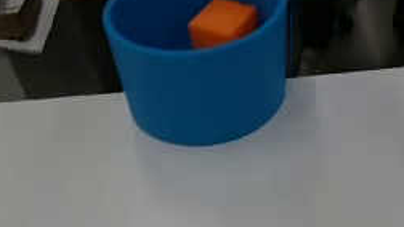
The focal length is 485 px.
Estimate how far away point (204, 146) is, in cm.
45.1
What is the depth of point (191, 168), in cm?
43.3
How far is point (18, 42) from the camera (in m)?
1.247
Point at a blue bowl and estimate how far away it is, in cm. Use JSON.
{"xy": [202, 83], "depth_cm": 40.4}
